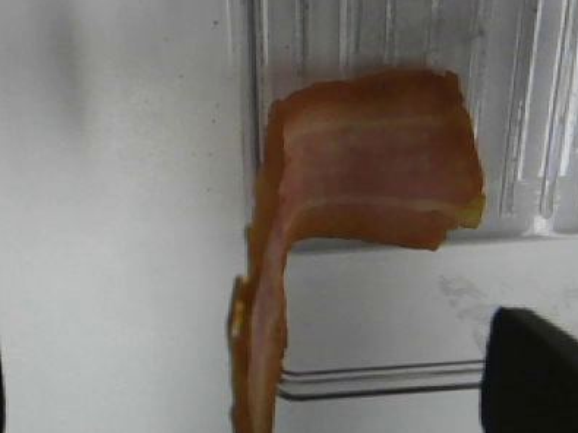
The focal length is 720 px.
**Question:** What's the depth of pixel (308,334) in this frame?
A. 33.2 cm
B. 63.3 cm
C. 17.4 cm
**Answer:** C

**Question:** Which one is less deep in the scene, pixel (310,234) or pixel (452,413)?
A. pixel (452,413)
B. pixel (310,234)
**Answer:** B

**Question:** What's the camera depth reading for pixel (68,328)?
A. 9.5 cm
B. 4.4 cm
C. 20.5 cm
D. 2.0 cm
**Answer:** C

